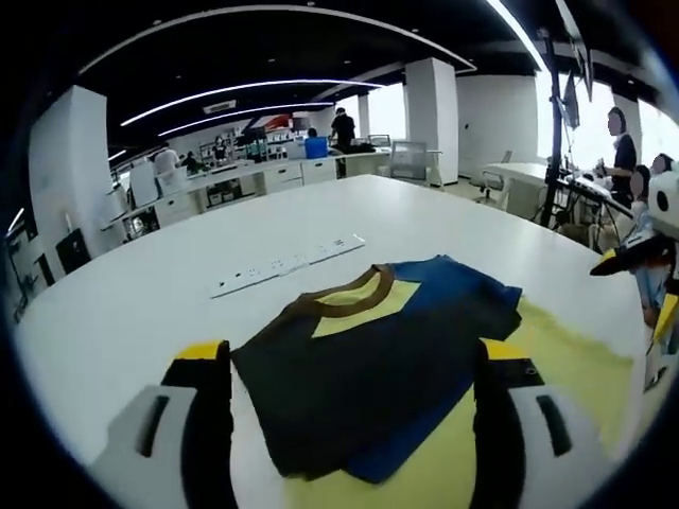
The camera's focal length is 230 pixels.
[request] How far is pixel (528,321) from me, looking through this camera? Round it. Reply in plain English.
[reply] I'd say 0.2 m.
[request] So how far away from us is pixel (330,173) in this picture? Round it. Reply in plain English.
[reply] It's roughly 2.4 m from the lens.
[request] Pixel (337,351) and pixel (489,180): which is further from the camera? Reply in plain English.
[reply] My answer is pixel (489,180).
[request] If you measured straight from pixel (337,351) to pixel (489,180) with a ruler, what would you get? Round it. Reply in plain English.
[reply] Estimated: 3.0 m.
[request] Report the depth value at pixel (368,127). Round it. Reply in plain English.
[reply] Depth: 5.8 m.
[request] Is pixel (366,311) nearer the camera than pixel (311,76), or is it the reverse? Reply in plain English.
[reply] Looks like pixel (366,311).
